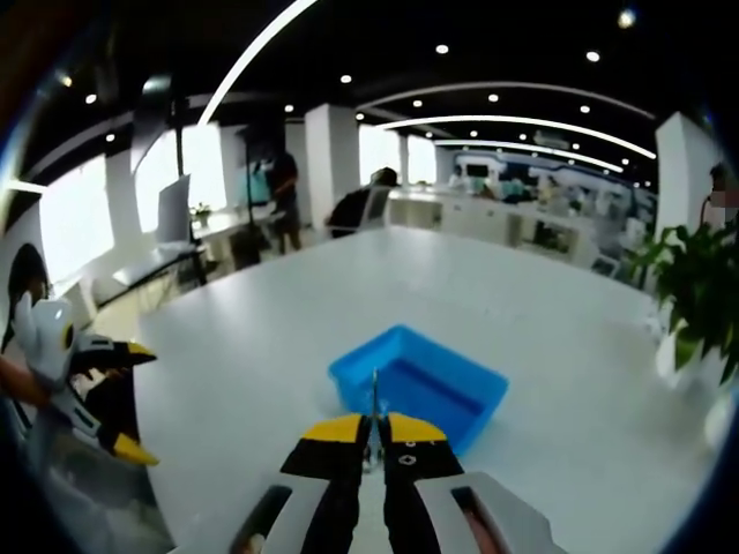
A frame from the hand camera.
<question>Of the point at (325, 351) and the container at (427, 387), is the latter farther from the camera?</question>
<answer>no</answer>
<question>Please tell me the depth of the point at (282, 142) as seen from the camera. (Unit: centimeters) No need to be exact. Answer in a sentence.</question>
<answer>From the lens, the point at (282, 142) is about 142 cm away.</answer>
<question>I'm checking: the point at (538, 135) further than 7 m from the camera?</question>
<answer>no</answer>
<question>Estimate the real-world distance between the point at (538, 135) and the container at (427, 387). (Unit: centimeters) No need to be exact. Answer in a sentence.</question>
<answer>A string stretched from the point at (538, 135) to the container at (427, 387) would measure 532 cm.</answer>
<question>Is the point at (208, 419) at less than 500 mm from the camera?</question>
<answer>yes</answer>
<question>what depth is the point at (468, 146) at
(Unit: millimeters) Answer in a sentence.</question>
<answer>From the lens, the point at (468, 146) is about 4453 mm away.</answer>
